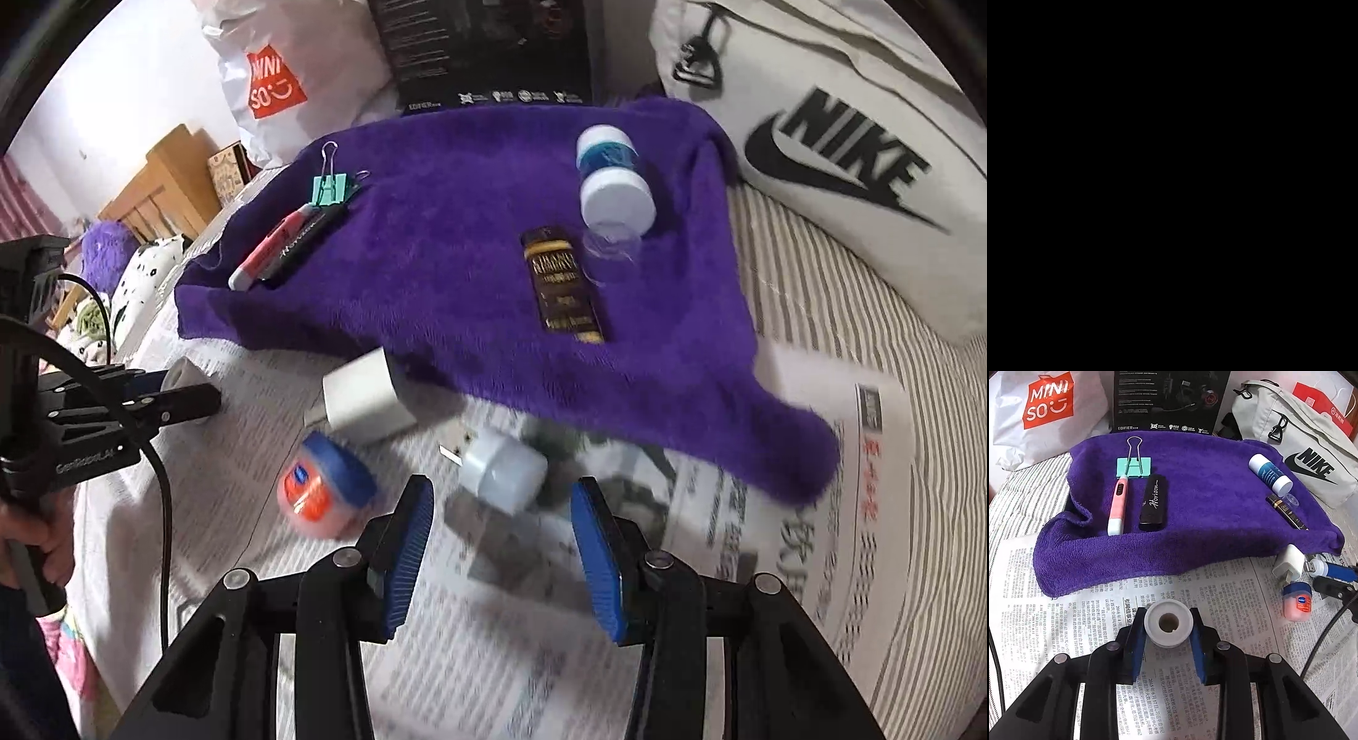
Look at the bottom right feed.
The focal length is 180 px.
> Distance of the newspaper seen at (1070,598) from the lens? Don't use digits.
Twelve centimetres
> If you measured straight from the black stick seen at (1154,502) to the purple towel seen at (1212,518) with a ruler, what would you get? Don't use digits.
Six centimetres
